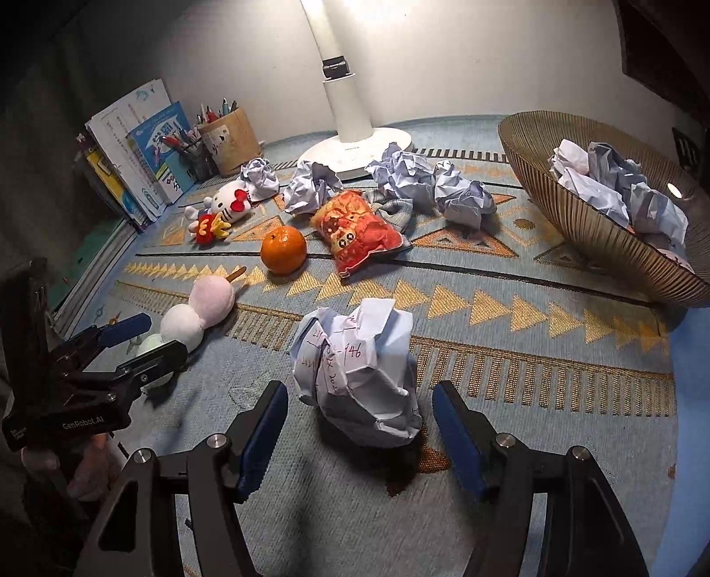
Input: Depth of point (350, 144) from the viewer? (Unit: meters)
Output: Approximately 0.346 m.
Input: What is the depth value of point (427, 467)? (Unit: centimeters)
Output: Approximately 10.8 cm.
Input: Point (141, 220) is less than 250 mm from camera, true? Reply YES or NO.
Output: NO.
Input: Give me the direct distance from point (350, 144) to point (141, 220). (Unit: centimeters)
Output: Approximately 46.5 cm.
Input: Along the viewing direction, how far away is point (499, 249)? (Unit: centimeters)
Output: Approximately 18.5 cm.
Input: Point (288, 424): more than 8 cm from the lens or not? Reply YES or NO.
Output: YES.
